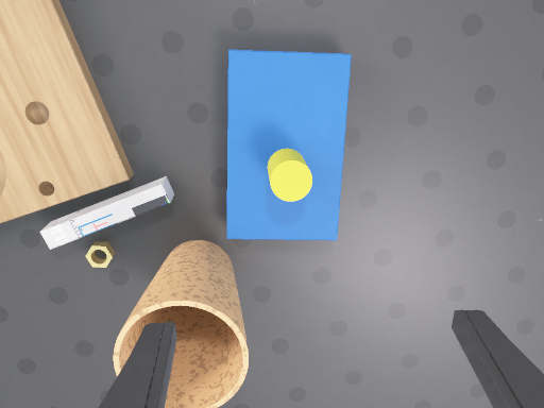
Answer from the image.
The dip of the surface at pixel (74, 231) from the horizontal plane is 0°.
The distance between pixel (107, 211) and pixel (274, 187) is 0.092 m.
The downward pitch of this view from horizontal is 72°.
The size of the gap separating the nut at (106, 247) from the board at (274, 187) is 0.066 m.
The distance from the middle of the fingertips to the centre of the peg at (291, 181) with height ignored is 0.006 m.
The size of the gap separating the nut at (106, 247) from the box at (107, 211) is 0.009 m.
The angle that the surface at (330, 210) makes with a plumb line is 90°.
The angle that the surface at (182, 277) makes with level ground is 85°.
